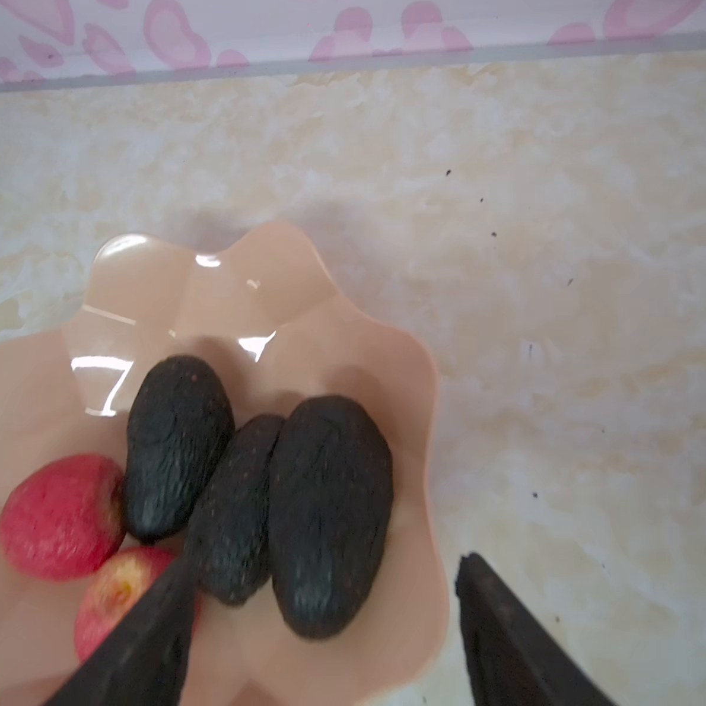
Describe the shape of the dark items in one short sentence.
They are oblong with rounded ends.
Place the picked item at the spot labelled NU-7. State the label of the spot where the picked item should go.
NU-7
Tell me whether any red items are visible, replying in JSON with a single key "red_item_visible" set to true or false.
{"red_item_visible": true}
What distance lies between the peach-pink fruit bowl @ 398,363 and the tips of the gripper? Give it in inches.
4.1
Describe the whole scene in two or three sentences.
A glossy peach-pink bowl sits on a cream, marble-patterned surface, holding three dark, oblong items and two red, apple-like fruits. Two dark gripper fingers reach in from the bottom edge, and a strip with a pink heart pattern runs along the top. A few small dark specks are scattered on the surface to the right of the bowl.
